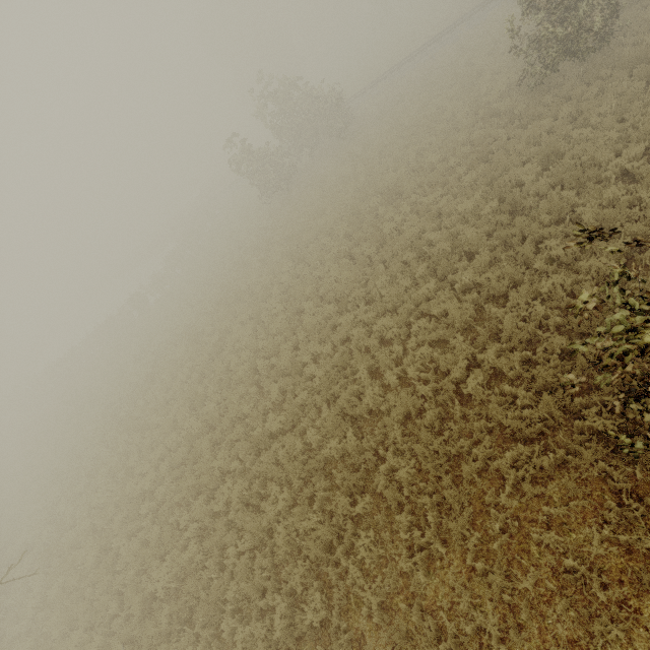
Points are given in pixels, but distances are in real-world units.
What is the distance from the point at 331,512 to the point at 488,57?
82.2ft

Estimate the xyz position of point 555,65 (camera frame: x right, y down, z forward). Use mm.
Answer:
(8433, -9513, 11914)

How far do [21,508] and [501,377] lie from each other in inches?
991

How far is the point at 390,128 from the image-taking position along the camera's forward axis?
2119 cm

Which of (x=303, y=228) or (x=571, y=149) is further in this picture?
(x=303, y=228)

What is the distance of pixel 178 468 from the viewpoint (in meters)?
12.5

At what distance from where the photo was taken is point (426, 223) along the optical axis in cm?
1242

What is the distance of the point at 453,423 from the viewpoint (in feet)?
24.5

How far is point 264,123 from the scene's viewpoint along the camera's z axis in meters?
25.3

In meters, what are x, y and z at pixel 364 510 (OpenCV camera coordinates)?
(0.85, 4.04, 7.09)

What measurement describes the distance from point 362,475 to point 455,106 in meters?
19.8

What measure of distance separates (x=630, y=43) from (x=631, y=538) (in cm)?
1724

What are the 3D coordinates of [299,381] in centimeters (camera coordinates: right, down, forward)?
(-92, 201, 1159)

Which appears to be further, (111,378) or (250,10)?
(250,10)

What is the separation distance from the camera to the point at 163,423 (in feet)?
45.9

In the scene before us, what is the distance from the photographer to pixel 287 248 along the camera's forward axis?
19375 millimetres

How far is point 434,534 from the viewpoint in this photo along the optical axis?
624cm

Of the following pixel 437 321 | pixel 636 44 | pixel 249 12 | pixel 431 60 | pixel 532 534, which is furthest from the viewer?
pixel 249 12

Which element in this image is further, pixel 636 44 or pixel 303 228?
pixel 303 228

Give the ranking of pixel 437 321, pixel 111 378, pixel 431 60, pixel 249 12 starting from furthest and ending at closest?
pixel 249 12, pixel 431 60, pixel 111 378, pixel 437 321
